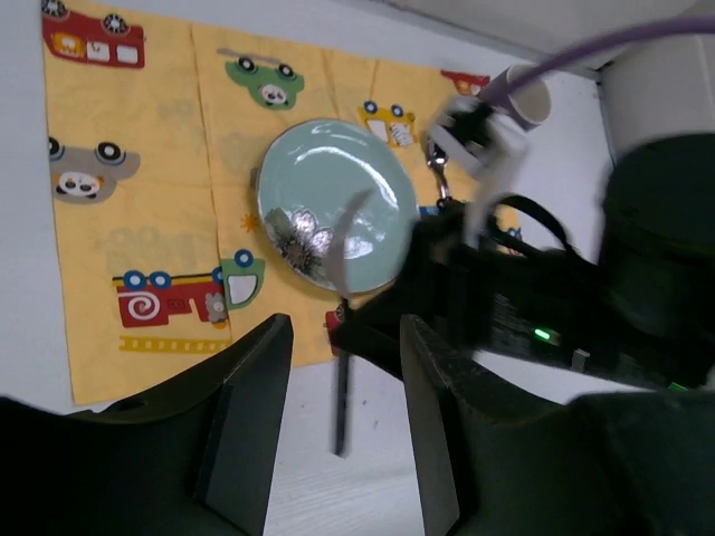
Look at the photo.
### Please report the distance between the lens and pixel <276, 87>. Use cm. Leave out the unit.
48.1

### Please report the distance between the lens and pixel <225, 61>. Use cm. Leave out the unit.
45.7

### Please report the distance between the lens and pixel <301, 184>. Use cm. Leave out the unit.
46.9

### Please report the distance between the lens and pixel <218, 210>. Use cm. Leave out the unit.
42.7

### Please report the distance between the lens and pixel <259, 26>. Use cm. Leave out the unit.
48.6

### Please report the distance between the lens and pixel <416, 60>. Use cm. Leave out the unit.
59.4

